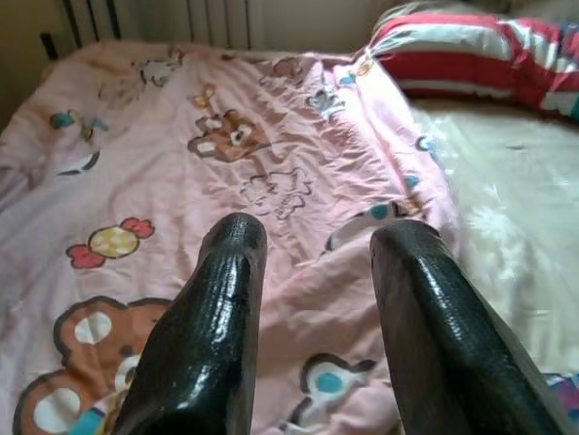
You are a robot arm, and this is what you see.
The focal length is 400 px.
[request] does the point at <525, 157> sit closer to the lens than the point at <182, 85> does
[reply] yep
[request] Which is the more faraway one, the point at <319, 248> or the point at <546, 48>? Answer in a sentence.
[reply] Given the point at <319, 248> and the point at <546, 48>, the farther one from the lens is the point at <546, 48>.
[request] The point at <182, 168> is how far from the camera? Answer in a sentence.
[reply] The distance from the camera to the point at <182, 168> is 74.7 centimetres.
